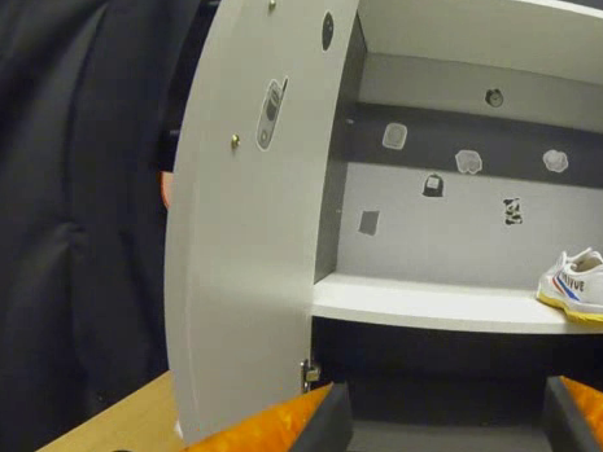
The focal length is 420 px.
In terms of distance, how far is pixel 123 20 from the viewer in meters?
0.884

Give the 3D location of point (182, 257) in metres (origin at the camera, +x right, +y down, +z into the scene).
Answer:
(-0.058, 0.017, 0.193)

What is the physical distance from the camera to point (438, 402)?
1.797ft

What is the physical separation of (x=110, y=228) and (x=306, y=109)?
29.47 inches

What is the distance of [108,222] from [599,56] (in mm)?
1053

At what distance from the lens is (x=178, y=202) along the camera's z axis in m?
0.193

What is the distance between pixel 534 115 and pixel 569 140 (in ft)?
0.272

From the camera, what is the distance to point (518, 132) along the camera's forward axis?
0.627 metres

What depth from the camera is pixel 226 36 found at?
0.619 ft

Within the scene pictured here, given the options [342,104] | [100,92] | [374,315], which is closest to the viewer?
[374,315]

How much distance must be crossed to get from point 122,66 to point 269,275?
0.861 m

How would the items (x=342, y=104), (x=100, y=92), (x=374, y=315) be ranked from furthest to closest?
(x=100, y=92)
(x=342, y=104)
(x=374, y=315)

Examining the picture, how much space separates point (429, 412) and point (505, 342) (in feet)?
0.742

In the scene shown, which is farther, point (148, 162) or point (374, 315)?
point (148, 162)

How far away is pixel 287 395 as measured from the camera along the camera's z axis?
1.205 ft

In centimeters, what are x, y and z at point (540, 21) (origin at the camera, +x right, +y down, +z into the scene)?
(30.0, -32.1, 42.7)

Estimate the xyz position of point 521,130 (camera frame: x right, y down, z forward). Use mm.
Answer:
(374, -191, 625)

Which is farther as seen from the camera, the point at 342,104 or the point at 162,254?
the point at 162,254

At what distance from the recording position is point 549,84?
0.601 meters

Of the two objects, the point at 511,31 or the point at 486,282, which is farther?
the point at 486,282

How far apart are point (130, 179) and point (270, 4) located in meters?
0.808

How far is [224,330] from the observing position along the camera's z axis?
0.238m

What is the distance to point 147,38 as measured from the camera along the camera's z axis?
35.91 inches
